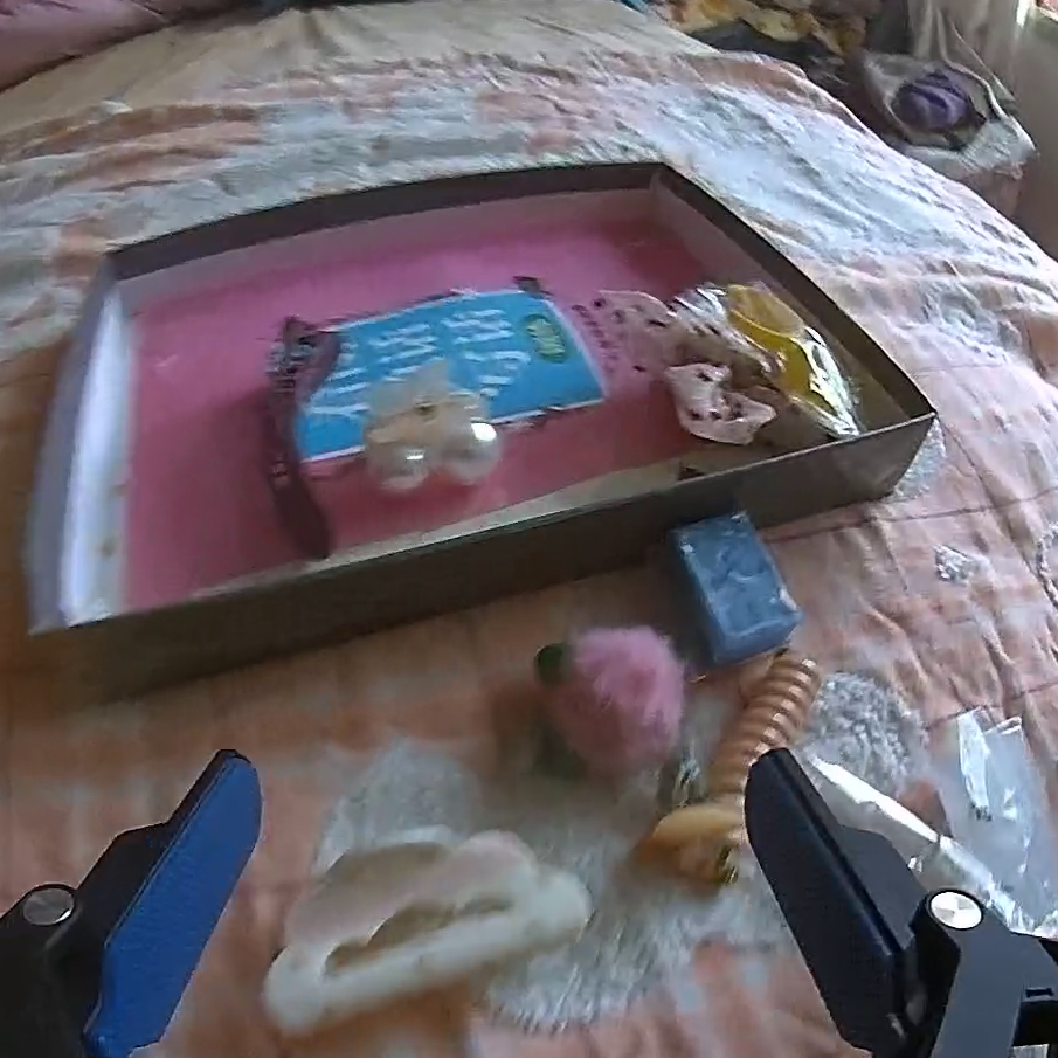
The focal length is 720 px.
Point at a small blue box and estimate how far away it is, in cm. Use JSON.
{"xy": [742, 610], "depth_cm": 19.9}
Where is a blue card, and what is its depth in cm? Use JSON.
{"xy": [509, 347], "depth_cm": 28.5}
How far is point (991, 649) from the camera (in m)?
0.215
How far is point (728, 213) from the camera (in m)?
0.310
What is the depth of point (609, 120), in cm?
48.3
